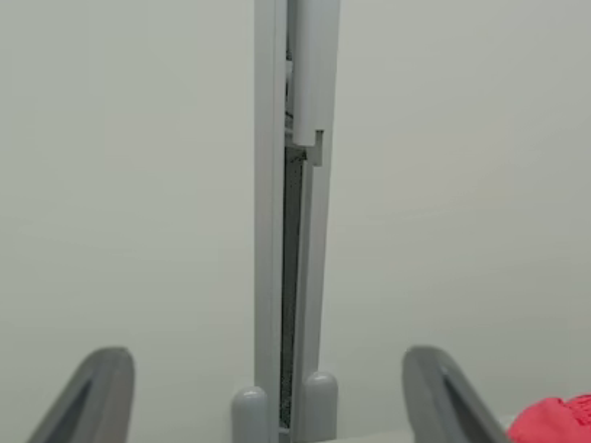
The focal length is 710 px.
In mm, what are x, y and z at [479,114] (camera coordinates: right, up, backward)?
(186, 106, -733)

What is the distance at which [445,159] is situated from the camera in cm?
73.4

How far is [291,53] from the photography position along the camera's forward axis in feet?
2.234

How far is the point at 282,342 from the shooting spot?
741 mm

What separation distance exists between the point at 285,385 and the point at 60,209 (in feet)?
0.996

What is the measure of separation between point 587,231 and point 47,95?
58.9cm

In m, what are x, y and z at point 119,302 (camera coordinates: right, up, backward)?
(-0.165, -0.076, -0.652)

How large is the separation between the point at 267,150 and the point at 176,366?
0.750 feet

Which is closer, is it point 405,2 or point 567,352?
point 405,2

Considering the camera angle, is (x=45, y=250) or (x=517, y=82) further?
(x=517, y=82)

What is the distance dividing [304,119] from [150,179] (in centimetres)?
15.6

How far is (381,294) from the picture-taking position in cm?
75.1

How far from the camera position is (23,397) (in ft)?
2.099

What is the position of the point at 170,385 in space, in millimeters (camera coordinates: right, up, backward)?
(-126, -164, -685)

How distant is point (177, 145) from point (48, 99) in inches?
4.44

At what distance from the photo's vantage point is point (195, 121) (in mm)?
642

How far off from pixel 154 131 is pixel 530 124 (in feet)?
1.272

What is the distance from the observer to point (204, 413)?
704mm

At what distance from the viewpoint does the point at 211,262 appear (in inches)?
26.48

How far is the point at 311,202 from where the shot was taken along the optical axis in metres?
0.704
